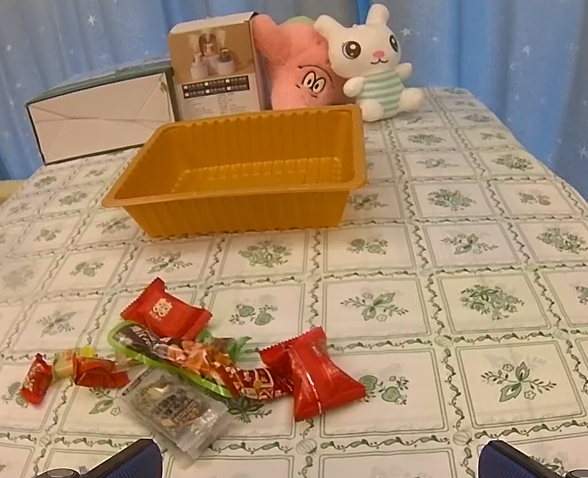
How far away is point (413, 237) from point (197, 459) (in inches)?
11.81

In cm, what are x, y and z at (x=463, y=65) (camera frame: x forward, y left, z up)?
(91.6, -33.6, 36.7)

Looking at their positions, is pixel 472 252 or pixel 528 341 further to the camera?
pixel 472 252

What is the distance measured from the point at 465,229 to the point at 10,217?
2.091 ft

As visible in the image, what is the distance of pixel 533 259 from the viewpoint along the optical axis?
428 millimetres

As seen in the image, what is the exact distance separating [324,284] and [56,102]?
62.0 centimetres

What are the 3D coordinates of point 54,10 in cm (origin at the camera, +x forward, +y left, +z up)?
(107.0, 62.4, 62.9)

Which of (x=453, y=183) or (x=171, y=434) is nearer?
(x=171, y=434)

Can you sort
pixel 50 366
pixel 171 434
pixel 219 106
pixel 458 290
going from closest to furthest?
pixel 171 434, pixel 50 366, pixel 458 290, pixel 219 106

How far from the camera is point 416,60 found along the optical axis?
0.901 m

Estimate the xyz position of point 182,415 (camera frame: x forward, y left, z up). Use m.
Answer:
(0.300, 0.075, -0.114)

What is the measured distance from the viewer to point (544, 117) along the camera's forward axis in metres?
0.932

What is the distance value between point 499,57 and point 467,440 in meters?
0.864

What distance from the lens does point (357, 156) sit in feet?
1.635

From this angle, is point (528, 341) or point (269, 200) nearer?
point (528, 341)

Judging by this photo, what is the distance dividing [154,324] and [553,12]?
91.9 cm

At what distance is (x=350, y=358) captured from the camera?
35.4cm

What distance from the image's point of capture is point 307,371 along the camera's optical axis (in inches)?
12.29

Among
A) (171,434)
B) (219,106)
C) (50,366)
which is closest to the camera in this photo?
(171,434)

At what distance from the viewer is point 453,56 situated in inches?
35.00

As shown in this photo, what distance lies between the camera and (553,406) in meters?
0.288

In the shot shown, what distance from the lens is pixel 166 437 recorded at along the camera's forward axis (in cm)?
31.1

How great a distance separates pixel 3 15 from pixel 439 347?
144.4cm
